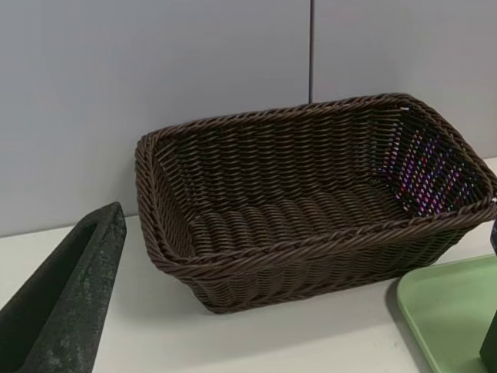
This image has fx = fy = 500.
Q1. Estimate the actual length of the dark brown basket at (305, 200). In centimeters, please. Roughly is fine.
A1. 29 centimeters.

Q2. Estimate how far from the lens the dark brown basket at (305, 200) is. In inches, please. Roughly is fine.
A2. 22 inches.

